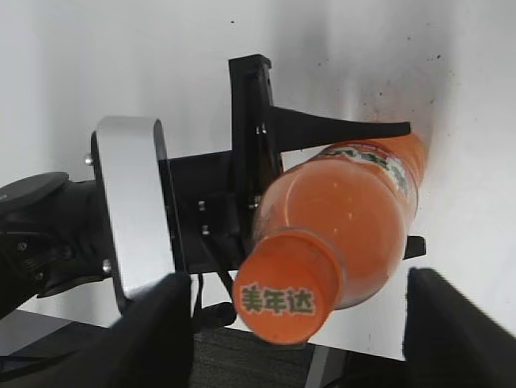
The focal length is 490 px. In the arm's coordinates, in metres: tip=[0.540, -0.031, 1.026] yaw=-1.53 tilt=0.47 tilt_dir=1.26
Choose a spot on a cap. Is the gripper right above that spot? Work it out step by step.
Cap: pixel (287, 286)
Where the gripper would land: (340, 264)
Error right in the image ≈ -0.010 m
Error up in the image ≈ -0.003 m
Image right, in the arm's axes = (cos(yaw), sin(yaw)) = (cos(-1.53), sin(-1.53)) = (0.041, -0.999)
Image up, in the arm's axes = (-sin(yaw), cos(yaw)) = (0.999, 0.041)
Move = error right × image right + error up × image up = -0.010 × (0.041, -0.999) + (-0.003) × (0.999, 0.041) = (-0.003, 0.010) m
Target = tip + move = (0.540, -0.031) + (-0.003, 0.010) = (0.537, -0.021) m
Distance to move = √((-0.003)² + 0.010²) = 0.010 m
Lined up (within 0.02 m)? 0.010 < 0.02, so yes
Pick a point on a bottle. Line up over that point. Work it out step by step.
Bottle: pixel (332, 222)
Where the gripper would land: (340, 264)
Error right in the image ≈ -0.010 m
Error up in the image ≈ 0.006 m
Image right, in the arm's axes = (cos(yaw), sin(yaw)) = (cos(-1.53), sin(-1.53)) = (0.041, -0.999)
Image up, in the arm's axes = (-sin(yaw), cos(yaw)) = (0.999, 0.041)
Move = error right × image right + error up × image up = -0.010 × (0.041, -0.999) + 0.006 × (0.999, 0.041) = (0.006, 0.010) m
Target = tip + move = (0.540, -0.031) + (0.006, 0.010) = (0.546, -0.021) m
Distance to move = √(0.006² + 0.010²) = 0.012 m
Lined up to begin with (within 0.02 m)? 0.012 < 0.02, so yes
